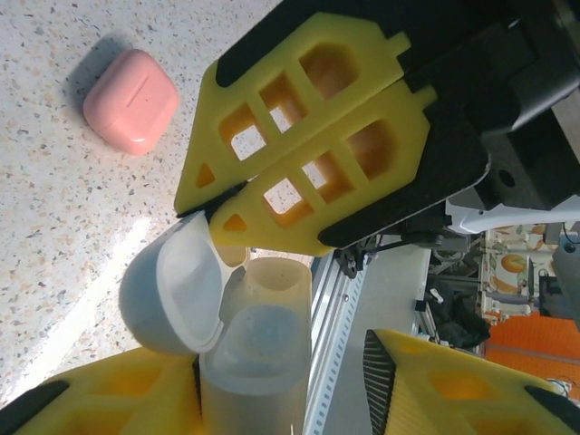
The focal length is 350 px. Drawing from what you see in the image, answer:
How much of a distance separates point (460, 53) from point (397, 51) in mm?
11

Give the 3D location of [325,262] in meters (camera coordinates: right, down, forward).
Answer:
(0.047, 0.059, 0.460)

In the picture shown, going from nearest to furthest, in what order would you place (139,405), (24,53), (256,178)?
(139,405) → (256,178) → (24,53)

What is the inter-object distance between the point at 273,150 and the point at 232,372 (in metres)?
0.046

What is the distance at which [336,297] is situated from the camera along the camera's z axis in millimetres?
488

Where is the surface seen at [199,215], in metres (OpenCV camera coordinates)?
(-0.021, 0.000, 0.083)

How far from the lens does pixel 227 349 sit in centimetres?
7.0

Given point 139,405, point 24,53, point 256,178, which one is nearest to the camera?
point 139,405

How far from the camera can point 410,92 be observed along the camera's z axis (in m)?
0.068

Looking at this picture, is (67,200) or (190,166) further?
(67,200)

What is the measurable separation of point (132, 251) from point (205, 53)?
0.162 m

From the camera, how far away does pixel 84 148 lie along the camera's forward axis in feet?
0.649

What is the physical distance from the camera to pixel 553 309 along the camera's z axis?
3.099 m

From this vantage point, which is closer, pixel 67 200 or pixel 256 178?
pixel 256 178

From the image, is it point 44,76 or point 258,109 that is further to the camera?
point 44,76

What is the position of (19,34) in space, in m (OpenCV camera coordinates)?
(-0.132, -0.089, 0.171)

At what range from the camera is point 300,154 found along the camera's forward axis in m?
0.077

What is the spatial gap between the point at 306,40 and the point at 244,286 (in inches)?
2.33

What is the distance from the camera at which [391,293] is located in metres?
0.711

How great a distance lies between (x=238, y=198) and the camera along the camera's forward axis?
8.4 cm

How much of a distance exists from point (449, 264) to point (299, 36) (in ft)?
12.958

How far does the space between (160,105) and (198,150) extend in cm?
15.6

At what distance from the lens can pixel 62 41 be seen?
0.187 metres
